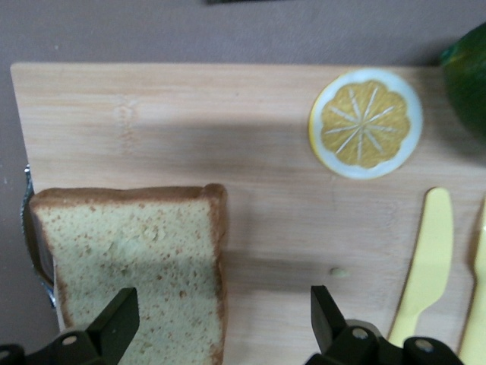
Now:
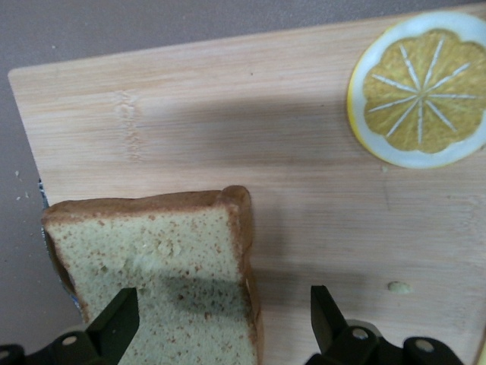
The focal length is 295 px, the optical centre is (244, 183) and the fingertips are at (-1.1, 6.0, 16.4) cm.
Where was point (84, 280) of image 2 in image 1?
[67, 261]
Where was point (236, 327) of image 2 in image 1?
[207, 304]
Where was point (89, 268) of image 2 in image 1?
[74, 250]
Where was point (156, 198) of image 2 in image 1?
[144, 189]
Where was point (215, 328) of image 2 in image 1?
[188, 306]
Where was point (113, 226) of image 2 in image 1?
[104, 212]
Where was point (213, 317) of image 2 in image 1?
[187, 295]
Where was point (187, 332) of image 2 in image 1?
[162, 310]
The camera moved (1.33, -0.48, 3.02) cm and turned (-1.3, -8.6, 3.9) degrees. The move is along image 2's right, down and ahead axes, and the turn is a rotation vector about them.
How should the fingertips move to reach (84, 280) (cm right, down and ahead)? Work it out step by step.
Match in image 1: (67, 261)
Lens distortion: small
Corrected for the turn = (67, 261) rotated by (1.3, 8.6, -3.9) degrees = (128, 258)
Parallax in x = 128 - 84 = 44 px
Pixels from centre = 128 - 244 = -116 px
Depth = (focal length * move right - pixels from centre * move ahead) / parallax = (295 * 1.33 - (-116) * 3.02) / 44 = (392.35 - (-350.32)) / 44 = 742.67 / 44 = 16.9 cm
Right of the camera = (x - centre x) * depth / focal length = (84 - 244) * 16.9 / 295 = -9.2 cm
Down from the camera = (y - centre y) * depth / focal length = (280 - 183) * 16.9 / 295 = 5.6 cm
Offset = (right, down, depth) - fingertips = (-9.2, 5.6, 16.9) - (-1.1, 6.0, 16.4) = (-8.1, -0.4, 0.5) cm
Would closing now pinch that exact spot? no
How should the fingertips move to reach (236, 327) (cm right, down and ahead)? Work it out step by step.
Match in image 1: (207, 304)
Lens distortion: small
Corrected for the turn = (207, 304) rotated by (1.3, 8.6, -3.9) degrees = (260, 296)
Parallax in y = 296 - 327 = -31 px
Pixels from centre = 296 - 183 = 113 px
Depth = (focal length * move down - pixels from centre * move ahead) / parallax = (295 * (-0.48) - 113 * 3.02) / (-31) = (-141.6 - 341.26) / (-31) = -482.86 / (-31) = 15.6 cm
Right of the camera = (x - centre x) * depth / focal length = (236 - 244) * 15.6 / 295 = -0.4 cm
Down from the camera = (y - centre y) * depth / focal length = (327 - 183) * 15.6 / 295 = 7.6 cm
Offset = (right, down, depth) - fingertips = (-0.4, 7.6, 15.6) - (-1.1, 6.0, 16.4) = (0.7, 1.6, -0.8) cm
Would closing now pinch that exact spot? maybe
